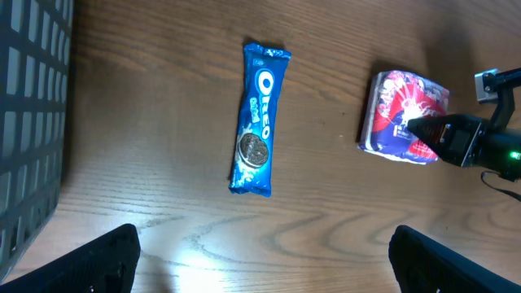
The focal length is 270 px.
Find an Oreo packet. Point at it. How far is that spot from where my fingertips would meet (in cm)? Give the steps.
Where the fingertips would meet: pixel (259, 240), depth ≈ 9.5 cm
Oreo packet: pixel (266, 60), depth ≈ 34.2 cm
Forward = object depth − fingertip depth = 34.2 − 9.5 = 24.7 cm
Right of the fingertips ≈ 0.6 cm
Down from the fingertips ≈ -14.6 cm
Total distance = √(forward² + right² + down²) = √(24.7² + 0.6² + (-14.6)²) = 28.7 cm
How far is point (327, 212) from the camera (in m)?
0.426
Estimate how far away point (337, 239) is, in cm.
43.7
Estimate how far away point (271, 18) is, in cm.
36.5
